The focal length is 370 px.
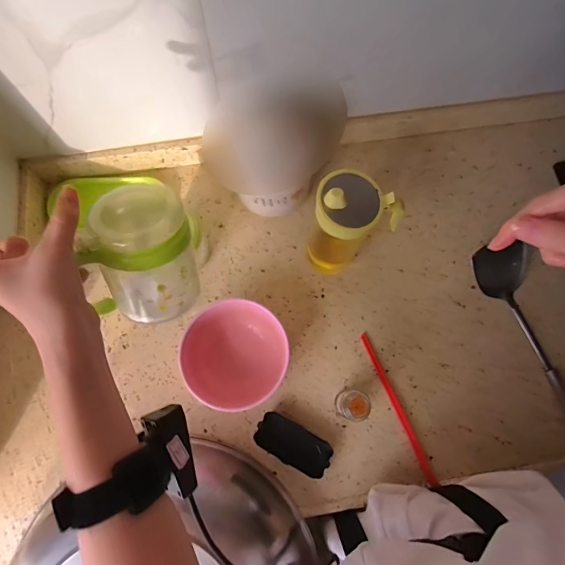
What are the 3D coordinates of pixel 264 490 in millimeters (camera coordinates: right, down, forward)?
(-26, 295, 517)

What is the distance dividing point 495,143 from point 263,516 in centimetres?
73.6

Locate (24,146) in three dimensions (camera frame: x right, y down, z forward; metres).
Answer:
(-0.408, -0.216, 0.579)

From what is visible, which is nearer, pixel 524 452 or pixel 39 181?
pixel 524 452

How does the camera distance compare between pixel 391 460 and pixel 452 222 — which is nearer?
pixel 391 460

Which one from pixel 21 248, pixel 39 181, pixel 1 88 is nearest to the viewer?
pixel 21 248

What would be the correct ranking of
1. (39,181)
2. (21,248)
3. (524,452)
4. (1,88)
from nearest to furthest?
(21,248) < (1,88) < (524,452) < (39,181)

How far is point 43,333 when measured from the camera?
0.807 feet

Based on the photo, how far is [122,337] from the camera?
0.58 m

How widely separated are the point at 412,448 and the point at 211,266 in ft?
1.39

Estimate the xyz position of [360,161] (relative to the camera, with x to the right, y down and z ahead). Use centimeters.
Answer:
(14.3, -22.2, 66.9)

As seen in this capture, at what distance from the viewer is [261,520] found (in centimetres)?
48.7

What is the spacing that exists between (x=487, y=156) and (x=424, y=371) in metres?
0.42

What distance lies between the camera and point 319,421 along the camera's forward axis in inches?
22.03

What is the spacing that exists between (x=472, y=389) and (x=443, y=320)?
114 mm

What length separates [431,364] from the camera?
585mm

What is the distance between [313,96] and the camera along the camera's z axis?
0.55 meters

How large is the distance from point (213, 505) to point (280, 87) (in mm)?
589

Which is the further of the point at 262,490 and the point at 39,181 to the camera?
the point at 39,181

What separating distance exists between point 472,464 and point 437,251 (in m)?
0.34

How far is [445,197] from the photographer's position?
2.182 ft

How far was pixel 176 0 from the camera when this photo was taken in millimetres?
399

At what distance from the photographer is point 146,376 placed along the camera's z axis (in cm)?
57.0
